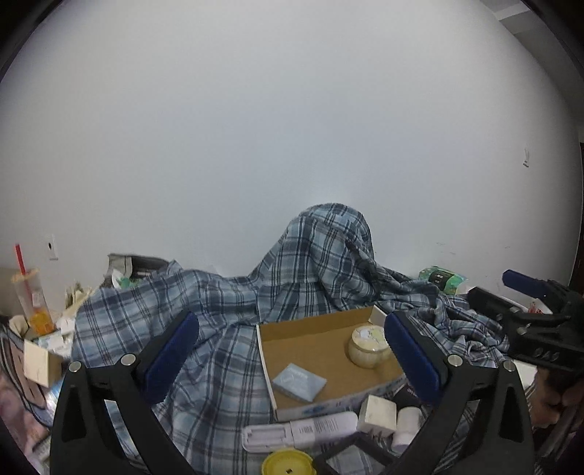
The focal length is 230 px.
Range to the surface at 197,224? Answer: 52.0 centimetres.
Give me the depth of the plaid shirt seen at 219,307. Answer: 41.6 centimetres.
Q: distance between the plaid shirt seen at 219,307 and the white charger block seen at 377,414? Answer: 33.7 centimetres.
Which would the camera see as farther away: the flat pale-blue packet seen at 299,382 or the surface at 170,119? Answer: The surface at 170,119.
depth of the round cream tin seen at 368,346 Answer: 30.2 centimetres.
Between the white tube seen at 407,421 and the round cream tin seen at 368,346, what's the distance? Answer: 13.9 centimetres.
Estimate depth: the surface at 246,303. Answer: 43.3 centimetres.
